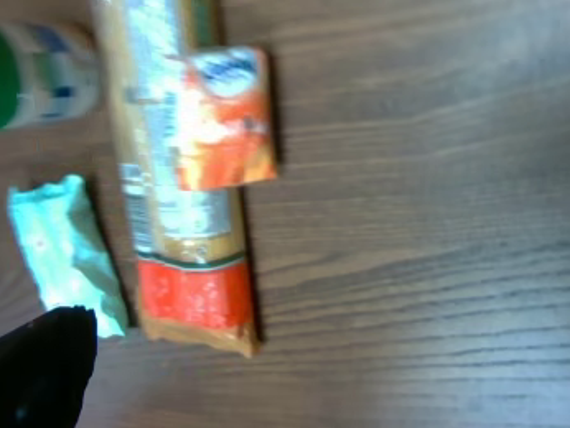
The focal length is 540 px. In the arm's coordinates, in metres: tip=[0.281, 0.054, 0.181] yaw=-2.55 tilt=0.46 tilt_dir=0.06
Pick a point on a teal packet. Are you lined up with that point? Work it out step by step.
Teal packet: pixel (50, 211)
Spot straight below the gripper: (497, 145)
Gap right in the image ≈ -0.299 m
Gap up in the image ≈ -0.069 m
Image right, in the arm's axes = (cos(yaw), sin(yaw)) = (cos(-2.55), sin(-2.55)) = (-0.830, -0.558)
Image up, in the arm's axes = (-sin(yaw), cos(yaw)) = (0.558, -0.830)
Move = gap right × image right + gap up × image up = -0.299 × (-0.830, -0.558) + (-0.069) × (0.558, -0.830) = (0.210, 0.224) m
Target = tip + move = (0.281, 0.054) + (0.210, 0.224) = (0.491, 0.278) m
Length of the move = √(0.210² + 0.224²) = 0.307 m
Lined up (within 0.02 m)? 0.307 ≥ 0.02, so no
